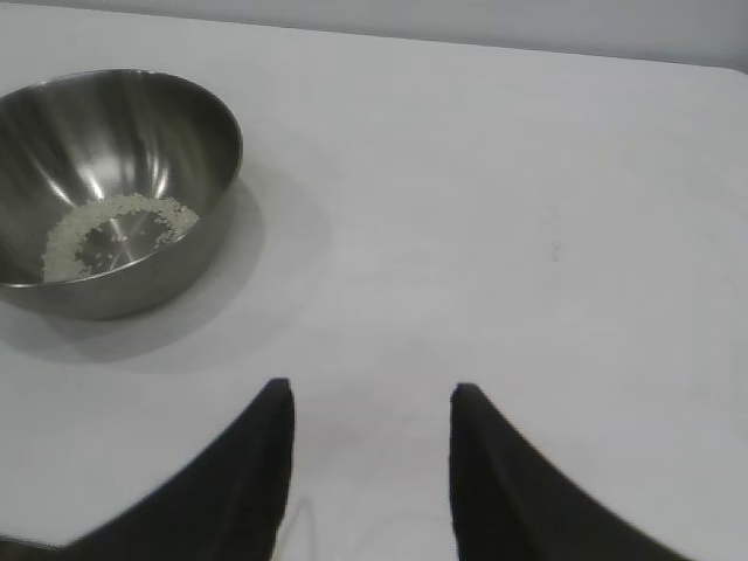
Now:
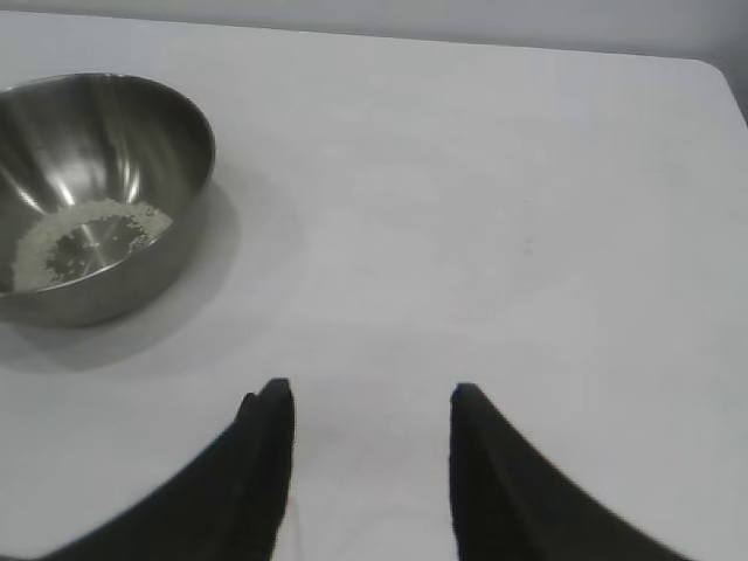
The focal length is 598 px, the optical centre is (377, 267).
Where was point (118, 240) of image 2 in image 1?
[146, 234]
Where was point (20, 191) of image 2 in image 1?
[51, 183]
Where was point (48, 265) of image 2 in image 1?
[77, 257]
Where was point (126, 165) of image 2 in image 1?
[155, 161]
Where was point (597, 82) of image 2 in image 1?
[629, 87]
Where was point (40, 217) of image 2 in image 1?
[70, 210]
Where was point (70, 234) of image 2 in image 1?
[99, 227]
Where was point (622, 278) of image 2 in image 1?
[649, 288]
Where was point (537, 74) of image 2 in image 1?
[567, 78]
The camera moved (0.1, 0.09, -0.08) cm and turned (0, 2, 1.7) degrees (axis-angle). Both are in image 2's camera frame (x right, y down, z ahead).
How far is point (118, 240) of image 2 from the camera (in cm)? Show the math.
In image 1: (146, 234)
Lens distortion: small
Corrected for the turn = (146, 234) rotated by (0, -2, -1.7) degrees = (121, 241)
Shift in x = 121 - 118 = 3 px, too small to triangulate
Estimated depth ~ 41.5 cm
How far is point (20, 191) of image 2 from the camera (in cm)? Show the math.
In image 1: (51, 183)
Lens distortion: small
Corrected for the turn = (51, 183) rotated by (0, -2, -1.7) degrees = (21, 192)
Shift in x = 21 - 20 = 1 px, too small to triangulate
Estimated depth ~ 41.3 cm
